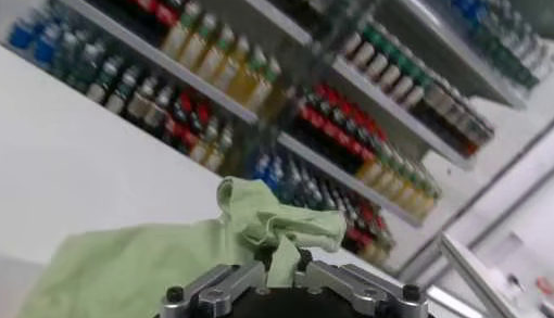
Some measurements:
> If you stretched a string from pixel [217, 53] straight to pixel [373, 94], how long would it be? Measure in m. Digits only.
0.63
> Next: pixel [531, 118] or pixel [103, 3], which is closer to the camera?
pixel [103, 3]
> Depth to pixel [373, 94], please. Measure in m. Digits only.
1.44
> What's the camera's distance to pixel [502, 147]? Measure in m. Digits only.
1.62
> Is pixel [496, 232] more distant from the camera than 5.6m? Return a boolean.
False
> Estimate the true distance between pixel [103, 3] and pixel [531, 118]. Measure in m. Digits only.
1.76
